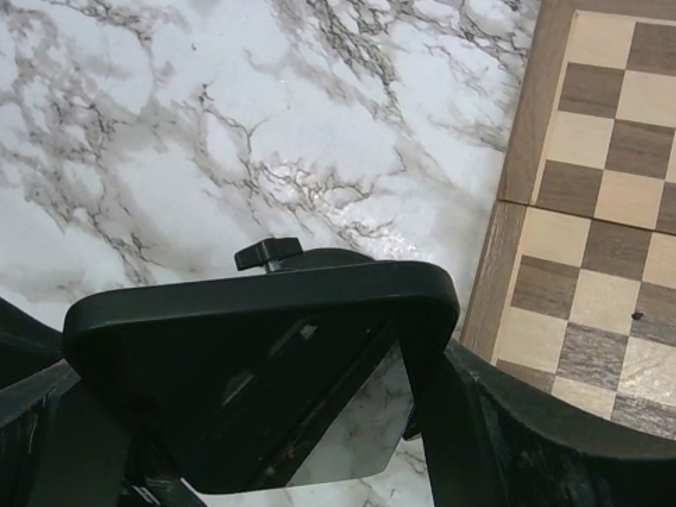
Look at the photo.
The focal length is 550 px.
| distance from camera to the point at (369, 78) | 0.373 metres. |
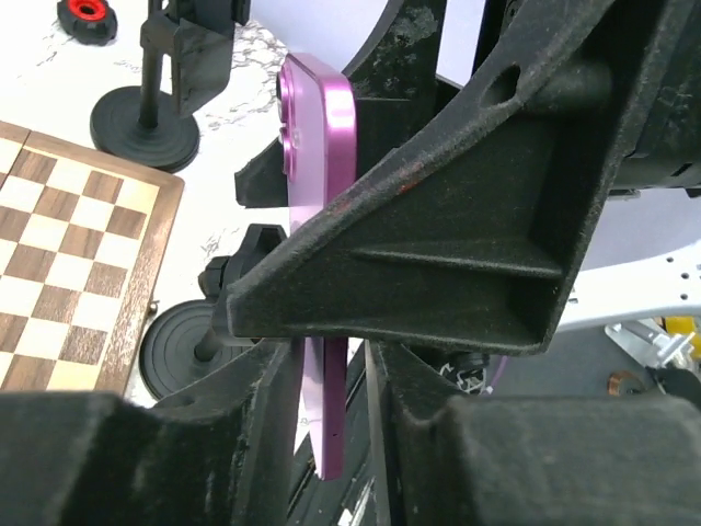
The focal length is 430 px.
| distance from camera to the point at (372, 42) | 0.156 metres. |
